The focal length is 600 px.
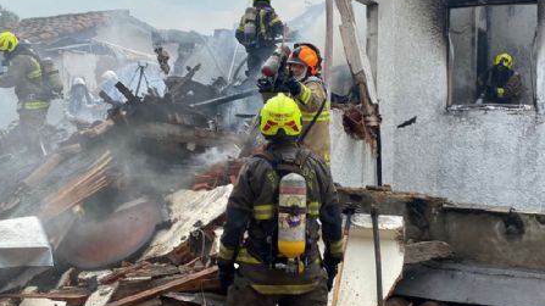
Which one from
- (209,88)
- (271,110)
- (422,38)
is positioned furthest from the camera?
(209,88)

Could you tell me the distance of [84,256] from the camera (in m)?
6.06

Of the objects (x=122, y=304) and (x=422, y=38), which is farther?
(x=422, y=38)

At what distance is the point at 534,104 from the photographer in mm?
7302

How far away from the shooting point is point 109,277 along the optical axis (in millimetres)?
5568

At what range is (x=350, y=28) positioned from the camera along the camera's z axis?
6.72m

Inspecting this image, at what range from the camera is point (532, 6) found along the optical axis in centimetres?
1205

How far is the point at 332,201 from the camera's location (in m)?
3.62

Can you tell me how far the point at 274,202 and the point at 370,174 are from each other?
407 centimetres

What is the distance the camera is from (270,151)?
11.5ft

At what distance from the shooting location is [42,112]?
31.8ft

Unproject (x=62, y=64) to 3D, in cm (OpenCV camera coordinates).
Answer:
(-623, -265, 1790)

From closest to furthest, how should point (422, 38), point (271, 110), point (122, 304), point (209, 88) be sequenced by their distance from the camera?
point (271, 110) < point (122, 304) < point (422, 38) < point (209, 88)

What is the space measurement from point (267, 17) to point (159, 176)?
284 cm

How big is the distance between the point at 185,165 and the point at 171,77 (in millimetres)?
2074

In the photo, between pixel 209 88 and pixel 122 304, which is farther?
pixel 209 88

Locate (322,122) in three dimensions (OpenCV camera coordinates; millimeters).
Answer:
(414, -253, 4953)

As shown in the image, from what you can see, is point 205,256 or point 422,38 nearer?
point 205,256

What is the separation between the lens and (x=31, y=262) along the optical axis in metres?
5.46

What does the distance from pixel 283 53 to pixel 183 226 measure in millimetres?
2228

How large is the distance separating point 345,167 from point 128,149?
2544mm

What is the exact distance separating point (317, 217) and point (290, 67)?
1727 mm

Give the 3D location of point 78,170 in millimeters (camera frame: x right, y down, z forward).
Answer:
(-2229, 194, 6958)
